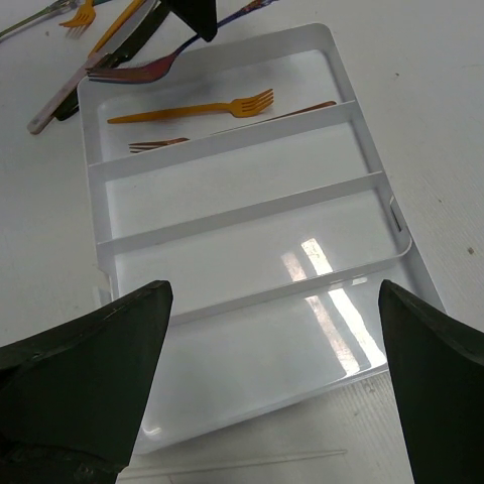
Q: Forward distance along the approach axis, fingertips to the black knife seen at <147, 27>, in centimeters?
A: 40.4 cm.
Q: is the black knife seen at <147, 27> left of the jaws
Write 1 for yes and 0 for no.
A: 1
